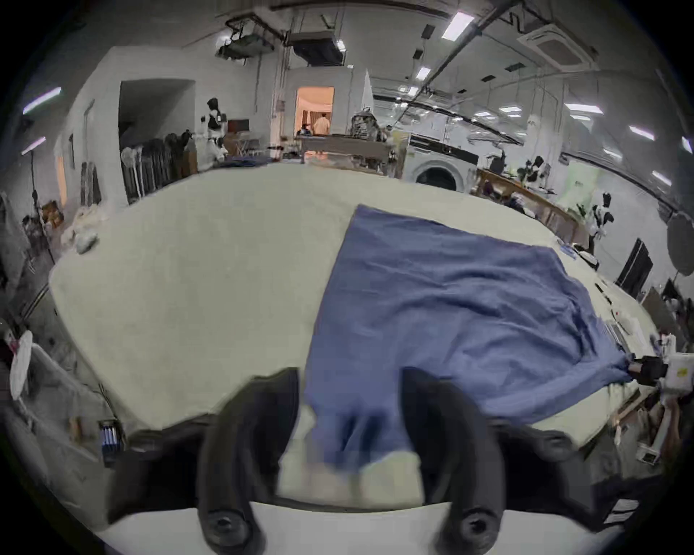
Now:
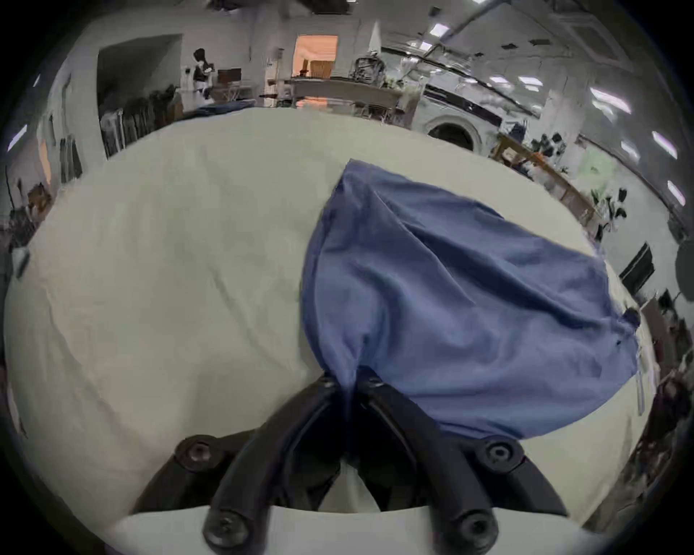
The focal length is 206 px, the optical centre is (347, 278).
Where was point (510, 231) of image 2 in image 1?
[454, 233]
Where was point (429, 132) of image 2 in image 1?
[418, 178]
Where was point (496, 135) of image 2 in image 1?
[475, 171]
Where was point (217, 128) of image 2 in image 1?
[261, 178]
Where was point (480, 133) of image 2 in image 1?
[461, 173]
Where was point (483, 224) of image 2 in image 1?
[435, 231]
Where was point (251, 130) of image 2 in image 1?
[289, 183]
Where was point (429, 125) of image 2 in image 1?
[417, 171]
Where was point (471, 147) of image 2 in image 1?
[454, 187]
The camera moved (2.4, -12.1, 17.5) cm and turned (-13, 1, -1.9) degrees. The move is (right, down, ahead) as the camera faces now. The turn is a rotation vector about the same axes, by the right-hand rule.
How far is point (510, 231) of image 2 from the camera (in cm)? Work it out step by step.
Same point in image 1: (454, 233)
Lens distortion: too large to triangulate
Depth ≈ 21.1 cm
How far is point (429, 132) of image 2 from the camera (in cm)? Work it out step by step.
Same point in image 1: (418, 178)
Lens distortion: too large to triangulate
Depth ≈ 107.8 cm
